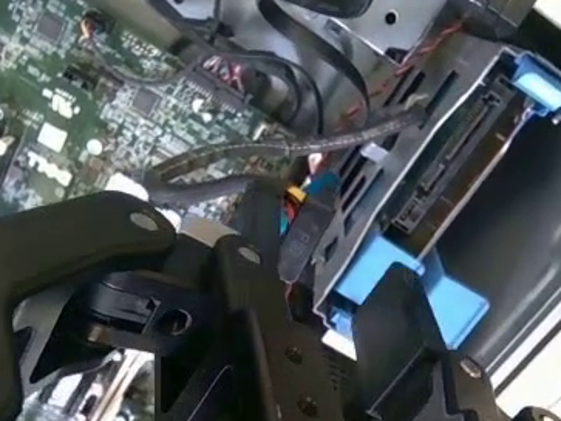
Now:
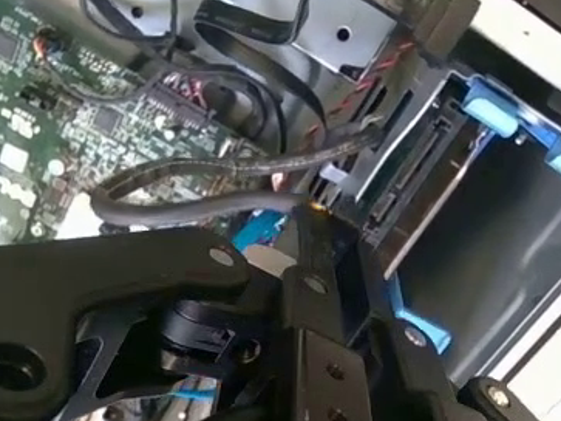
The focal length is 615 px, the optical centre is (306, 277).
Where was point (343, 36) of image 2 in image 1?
[391, 20]
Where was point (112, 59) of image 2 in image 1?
[153, 43]
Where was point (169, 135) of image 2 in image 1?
[206, 118]
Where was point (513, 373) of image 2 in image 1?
[550, 337]
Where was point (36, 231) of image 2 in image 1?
hidden
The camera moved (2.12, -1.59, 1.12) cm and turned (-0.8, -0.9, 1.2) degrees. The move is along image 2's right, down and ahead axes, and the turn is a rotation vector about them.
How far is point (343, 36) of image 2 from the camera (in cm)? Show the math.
In image 1: (391, 20)
Lens distortion: small
Corrected for the turn = (391, 20) rotated by (0.8, 0.9, -1.2) degrees = (396, 7)
Disparity in x = 396 − 343 = 53 px
Pixels from centre = 396 − 306 = 90 px
Depth = (focal length × move right − pixels from centre × move ahead) ÷ disparity = (615 × 2.12 − 90 × 1.12) ÷ 53 = (1303.8 − 100.8) ÷ 53 = 1203 ÷ 53 = 22.7 cm
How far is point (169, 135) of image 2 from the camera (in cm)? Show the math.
In image 1: (206, 118)
Lens distortion: small
Corrected for the turn = (206, 118) rotated by (0.8, 0.9, -1.2) degrees = (212, 111)
Disparity in x = 212 − 169 = 43 px
Pixels from centre = 212 − 306 = -94 px
Depth = (focal length × move right − pixels from centre × move ahead) ÷ disparity = (615 × 2.12 − (-94) × 1.12) ÷ 43 = (1303.8 − (-105.28)) ÷ 43 = 1409.08 ÷ 43 = 32.8 cm
